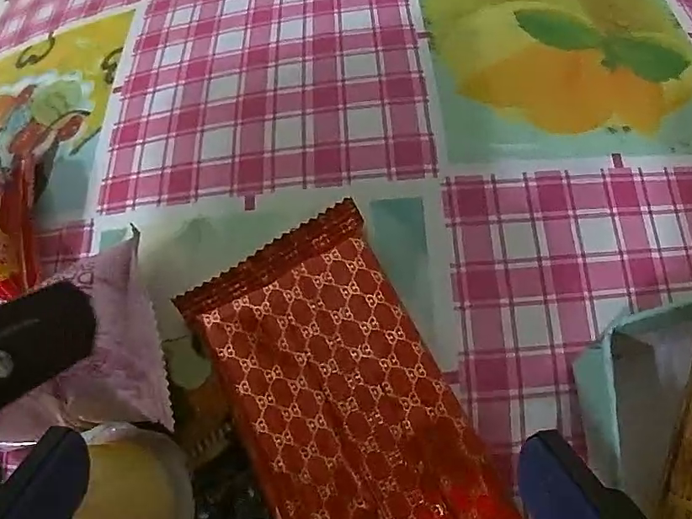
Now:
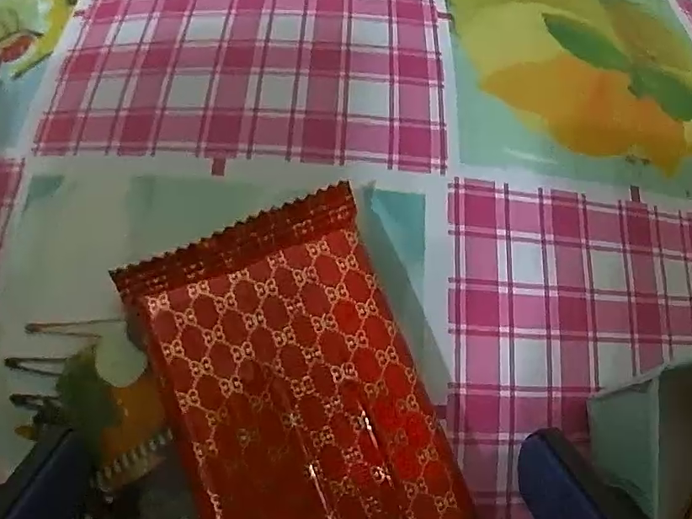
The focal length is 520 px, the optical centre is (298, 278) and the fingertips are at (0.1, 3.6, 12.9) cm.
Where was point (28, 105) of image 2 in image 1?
[88, 175]
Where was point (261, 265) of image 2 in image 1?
[288, 276]
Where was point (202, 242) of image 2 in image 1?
[240, 265]
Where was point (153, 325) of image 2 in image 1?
[209, 336]
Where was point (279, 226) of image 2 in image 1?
[300, 243]
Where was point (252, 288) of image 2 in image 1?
[282, 295]
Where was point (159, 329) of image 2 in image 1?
[214, 338]
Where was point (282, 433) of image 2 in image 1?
[317, 407]
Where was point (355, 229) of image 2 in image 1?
[361, 235]
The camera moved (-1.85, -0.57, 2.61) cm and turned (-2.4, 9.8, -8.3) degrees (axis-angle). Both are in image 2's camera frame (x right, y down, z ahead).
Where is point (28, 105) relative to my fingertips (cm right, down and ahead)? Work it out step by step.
Match in image 1: (88, 175)
Lens distortion: too large to triangulate
Depth by eye: about 14.6 cm
Right of the camera: about -8.8 cm
Down from the camera: about -5.6 cm
From the fingertips = (right, down, depth) - fingertips = (-8.8, -5.6, 14.6) - (0.1, 3.6, 12.9) = (-8.9, -9.2, 1.7) cm
Would closing now pinch that exact spot? no
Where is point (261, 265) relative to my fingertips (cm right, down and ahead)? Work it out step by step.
Match in image 1: (288, 276)
Lens distortion: small
Without the rotation = (288, 276) rotated by (2.4, -9.8, 8.3) degrees = (200, 246)
Parallax in x = 200 - 261 = -61 px
Pixels from centre = 200 - 298 = -98 px
Depth = (focal length * move right - pixels from centre * move ahead) / parallax = (520 * (-1.85) - (-98) * 2.61) / (-61) = (-962 - (-255.78)) / (-61) = -706.22 / (-61) = 11.6 cm
Right of the camera = (x - centre x) * depth / focal length = (261 - 298) * 11.6 / 520 = -0.8 cm
Down from the camera = (y - centre y) * depth / focal length = (265 - 278) * 11.6 / 520 = -0.3 cm
From the fingertips = (right, down, depth) - fingertips = (-0.8, -0.3, 11.6) - (0.1, 3.6, 12.9) = (-0.9, -3.9, -1.3) cm
Would closing now pinch that exact spot? no
